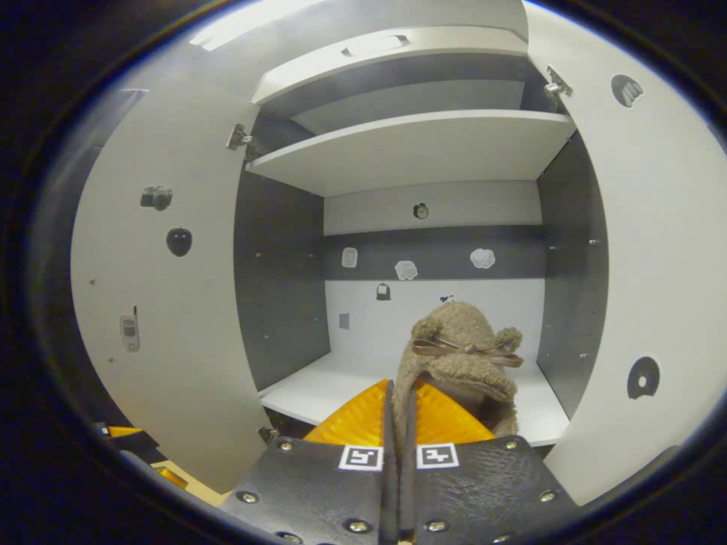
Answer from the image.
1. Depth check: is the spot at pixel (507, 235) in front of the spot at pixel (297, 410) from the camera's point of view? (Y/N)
N.
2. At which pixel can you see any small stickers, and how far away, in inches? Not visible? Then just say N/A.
(405, 269), 20.3 inches
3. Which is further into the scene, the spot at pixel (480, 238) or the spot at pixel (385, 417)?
The spot at pixel (480, 238).
